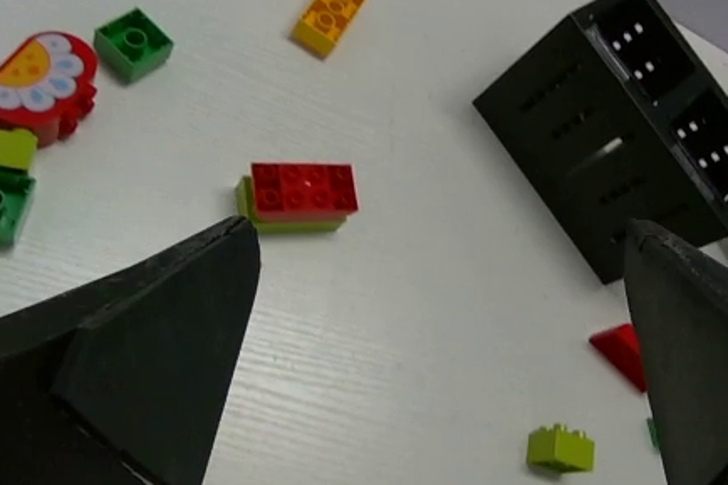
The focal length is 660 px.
### Is the gap between the fingertips and the red flower-printed brick at pixel (44, 83) smaller than 10 centimeters?
[A] Yes
[B] No
B

### From the tips of the fingers, how far forward along the approach axis is the red-on-lime brick at pixel (299, 193)?
[A] 15.0 centimeters
[B] 7.1 centimeters
[C] 31.7 centimeters
[D] 67.0 centimeters
A

### Should the jaws be shifted right to match up with the red-on-lime brick at pixel (299, 193)?
[A] Yes
[B] No
B

